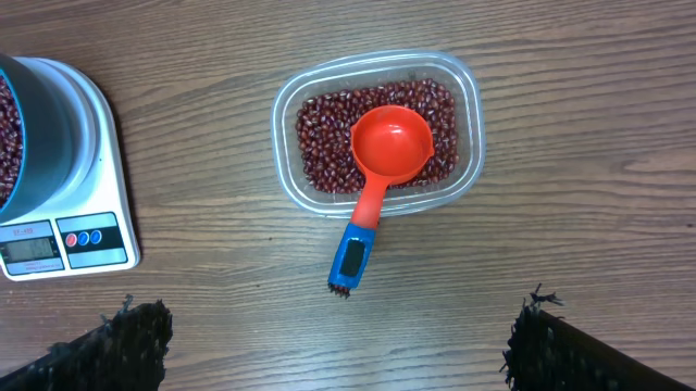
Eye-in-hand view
[request] Report the depth value at the blue handle. Measure in centimeters.
[reply] About 25.6cm.
[request] Estimate depth: the scoop. Measure in centimeters.
[reply] About 28.6cm.
[request] Tell me how far into the scene the bowl @ (361, 71) sits, measured from the camera. Measure in centimeters.
[reply] About 27.1cm.
[request] Set the gripper width for the blue handle: how wide is it in centimeters?
[reply] About 2.2cm.
[request] How long is the blue handle in reality in centimeters?
[reply] About 4.4cm.
